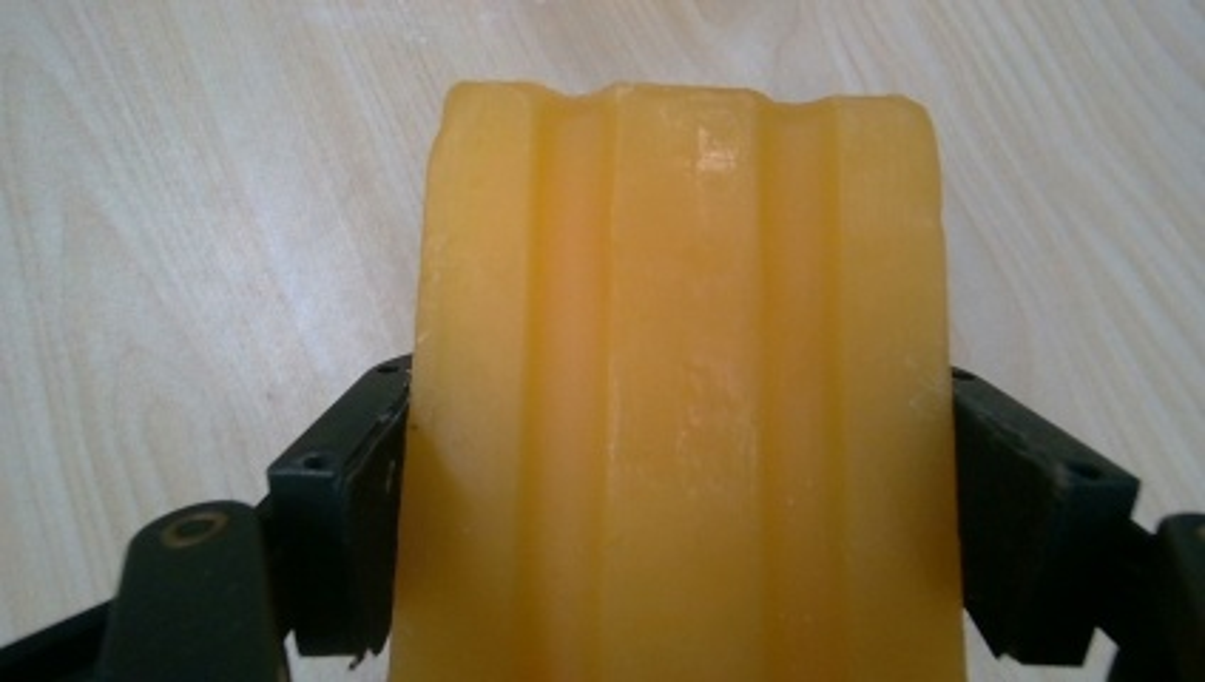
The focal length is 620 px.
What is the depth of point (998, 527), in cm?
6.9
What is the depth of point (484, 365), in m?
0.076
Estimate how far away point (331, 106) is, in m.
0.153
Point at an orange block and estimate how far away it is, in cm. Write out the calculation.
Location: (680, 399)
Endpoints: (413, 382), (950, 382)
Apparent size = 950 - 413 = 537 px
True size: about 6.6 cm
Depth = focal length * true size / apparent size = 620 * 6.6 / 537 = 7.6 cm
